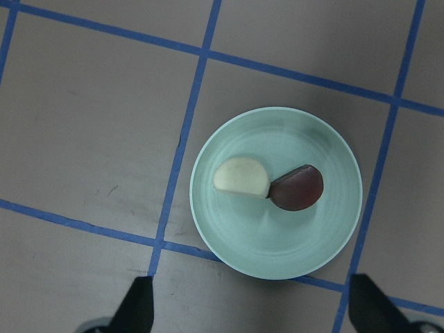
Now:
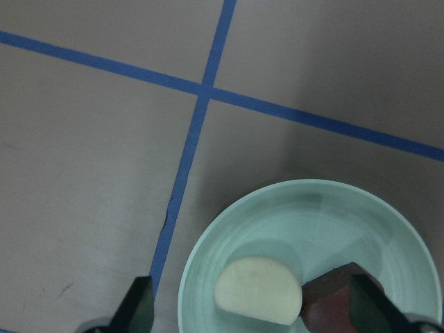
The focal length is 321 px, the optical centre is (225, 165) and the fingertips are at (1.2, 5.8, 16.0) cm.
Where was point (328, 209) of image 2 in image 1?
[288, 130]
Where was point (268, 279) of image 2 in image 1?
[247, 168]
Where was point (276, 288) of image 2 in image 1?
[252, 173]
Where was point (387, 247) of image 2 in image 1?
[328, 155]
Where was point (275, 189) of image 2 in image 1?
[252, 114]
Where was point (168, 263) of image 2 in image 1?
[182, 170]
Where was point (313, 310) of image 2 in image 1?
[277, 191]
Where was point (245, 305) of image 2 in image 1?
[233, 184]
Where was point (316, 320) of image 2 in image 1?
[279, 196]
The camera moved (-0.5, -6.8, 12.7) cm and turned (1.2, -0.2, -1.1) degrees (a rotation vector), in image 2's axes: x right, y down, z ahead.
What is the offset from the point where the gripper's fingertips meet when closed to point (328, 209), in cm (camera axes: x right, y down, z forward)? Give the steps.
In image 1: (288, 130)
Lens distortion: small
Corrected for the turn = (288, 130) rotated by (-1.2, 0.2, 1.1) degrees = (290, 138)
Shift in y = 138 − 209 = -71 px
Pixels from centre = 138 − 165 = -27 px
Depth = (focal length × move down − pixels from centre × move ahead) ÷ shift = (321 × (-6.8) − (-27) × 12.7) ÷ (-71) = (-2182.8 − (-342.9)) ÷ (-71) = -1839.9 ÷ (-71) = 25.9 cm
Right of the camera = (x − centre x) × depth ÷ focal length = (328 − 225) × 25.9 ÷ 321 = 8.3 cm
Down from the camera = (y − centre y) × depth ÷ focal length = (209 − 165) × 25.9 ÷ 321 = 3.6 cm
From the fingertips = (right, down, depth) − fingertips = (8.3, 3.6, 25.9) − (1.2, 5.8, 16.0) = (7.1, -2.2, 9.9) cm
Would the fingertips close on that exact spot? no
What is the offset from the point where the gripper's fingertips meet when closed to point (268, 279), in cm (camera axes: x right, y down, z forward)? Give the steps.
In image 1: (247, 168)
Lens distortion: small
Corrected for the turn = (247, 168) rotated by (-1.2, 0.2, 1.1) degrees = (248, 175)
Shift in y = 175 − 279 = -104 px
Pixels from centre = 175 − 165 = 10 px
Depth = (focal length × move down − pixels from centre × move ahead) ÷ shift = (321 × (-6.8) − 10 × 12.7) ÷ (-104) = (-2182.8 − 127) ÷ (-104) = -2309.8 ÷ (-104) = 22.2 cm
Right of the camera = (x − centre x) × depth ÷ focal length = (268 − 225) × 22.2 ÷ 321 = 3.0 cm
Down from the camera = (y − centre y) × depth ÷ focal length = (279 − 165) × 22.2 ÷ 321 = 7.9 cm
From the fingertips = (right, down, depth) − fingertips = (3.0, 7.9, 22.2) − (1.2, 5.8, 16.0) = (1.8, 2.1, 6.2) cm
Would the fingertips close on that exact spot? no
